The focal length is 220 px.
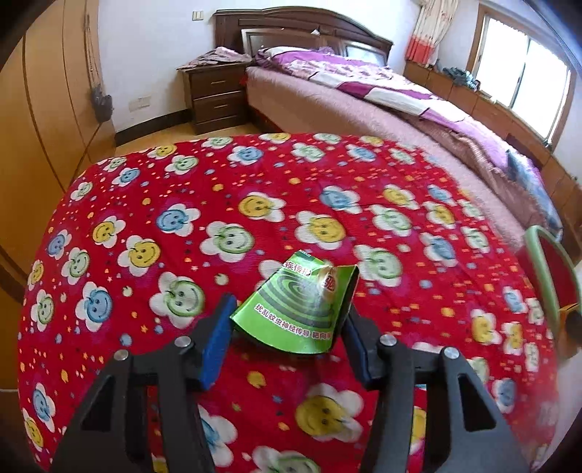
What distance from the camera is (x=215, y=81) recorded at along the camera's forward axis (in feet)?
3.825

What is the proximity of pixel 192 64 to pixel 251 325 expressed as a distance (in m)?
1.727

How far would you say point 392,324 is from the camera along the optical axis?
128 mm

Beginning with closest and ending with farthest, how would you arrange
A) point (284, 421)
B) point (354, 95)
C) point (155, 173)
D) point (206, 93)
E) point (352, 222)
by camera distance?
point (284, 421), point (352, 222), point (155, 173), point (354, 95), point (206, 93)

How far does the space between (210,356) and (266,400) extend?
0.050 metres

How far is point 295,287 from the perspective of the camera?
0.359 ft

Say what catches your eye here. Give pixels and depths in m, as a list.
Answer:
- green wrapper (304, 307): 0.101 m
- red flowered cloth (218, 218): 0.173 m

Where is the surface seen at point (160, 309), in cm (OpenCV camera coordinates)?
(-8.1, 4.4, 12.1)

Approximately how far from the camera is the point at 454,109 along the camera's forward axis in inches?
46.36

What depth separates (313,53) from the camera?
122.6cm

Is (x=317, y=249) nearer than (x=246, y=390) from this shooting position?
No

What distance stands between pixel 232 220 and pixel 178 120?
1.831 metres

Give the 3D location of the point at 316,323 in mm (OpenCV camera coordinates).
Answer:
(13, 39, 99)

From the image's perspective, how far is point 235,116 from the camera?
1.429 metres

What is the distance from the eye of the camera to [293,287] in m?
0.109

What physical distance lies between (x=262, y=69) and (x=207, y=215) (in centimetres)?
150.8

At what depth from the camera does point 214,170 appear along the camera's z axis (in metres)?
0.211

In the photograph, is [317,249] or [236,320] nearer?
[236,320]
